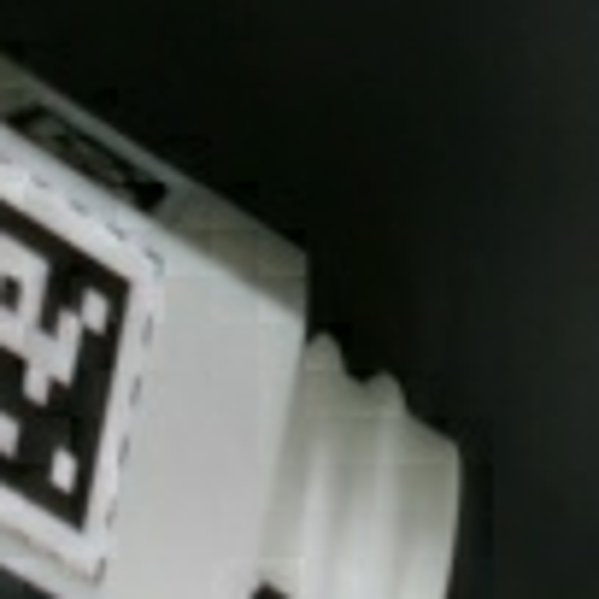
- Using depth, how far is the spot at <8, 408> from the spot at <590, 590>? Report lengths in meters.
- About 0.092 m.
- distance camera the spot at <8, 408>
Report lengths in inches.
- About 4.7 in.
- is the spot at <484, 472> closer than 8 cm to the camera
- No.
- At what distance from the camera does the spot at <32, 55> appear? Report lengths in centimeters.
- About 14.4 cm.
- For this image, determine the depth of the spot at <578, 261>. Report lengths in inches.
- About 5.7 in.
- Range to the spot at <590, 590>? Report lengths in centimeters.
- About 15.0 cm.
